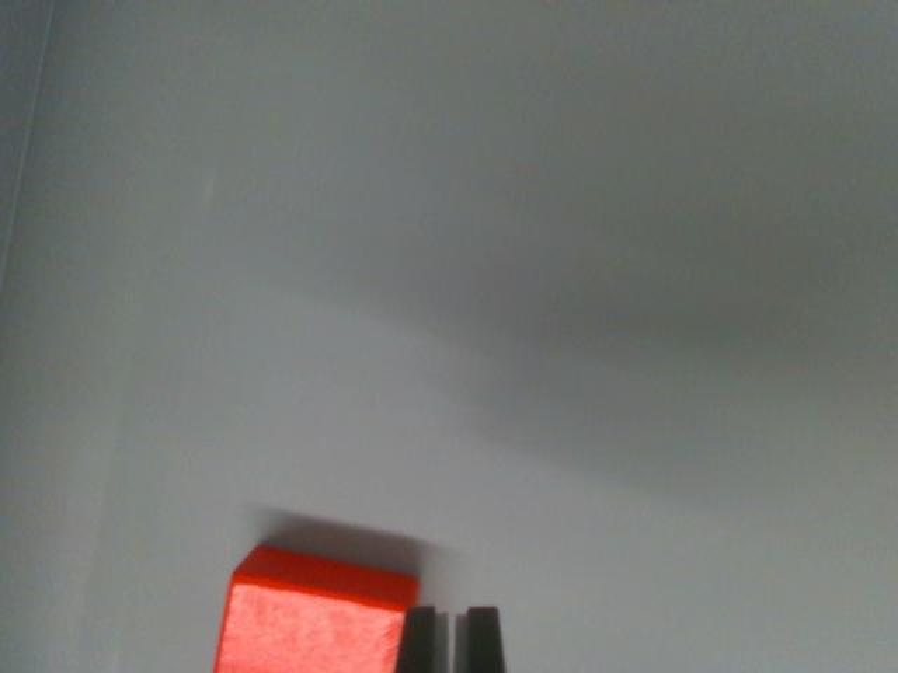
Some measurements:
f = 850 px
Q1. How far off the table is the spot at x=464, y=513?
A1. 0 millimeters.

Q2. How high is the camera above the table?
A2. 214 millimeters.

